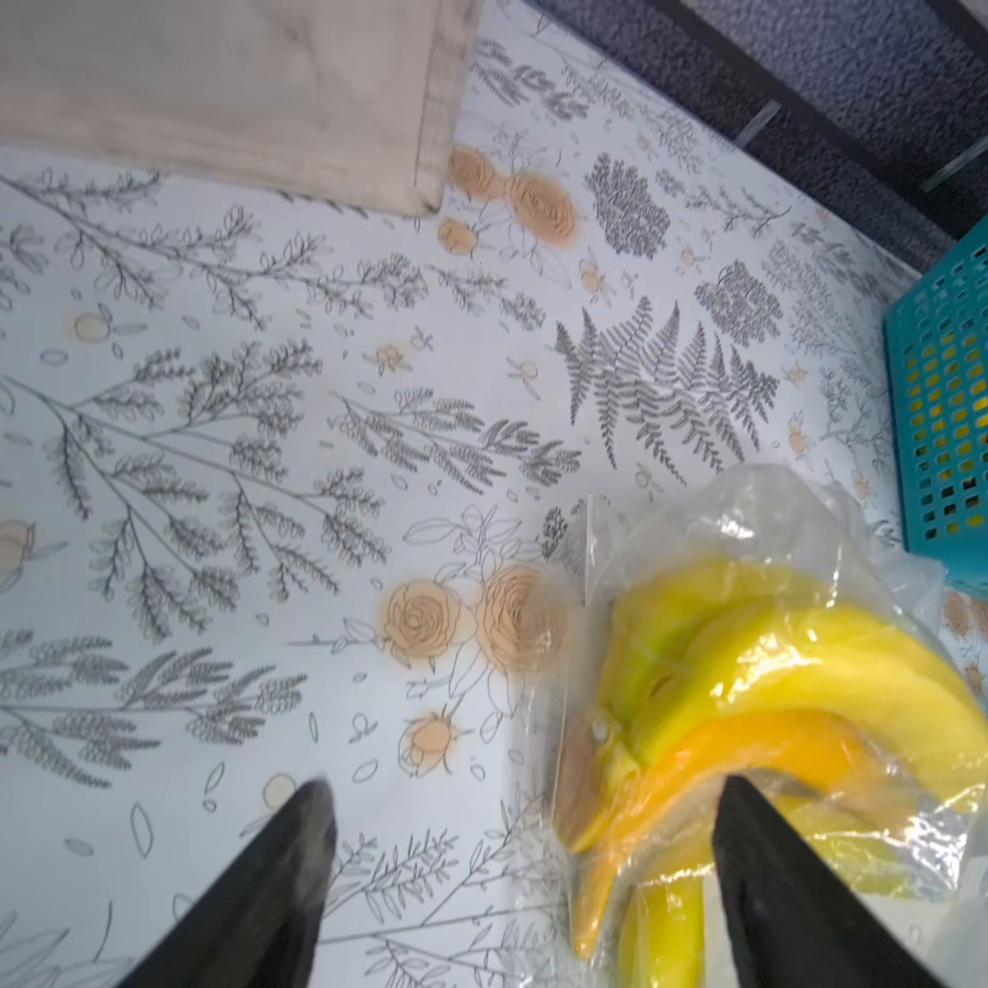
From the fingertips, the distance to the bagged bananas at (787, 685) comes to 4.3in.
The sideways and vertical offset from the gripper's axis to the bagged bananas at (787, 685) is 3.2in right and 1.4in down.
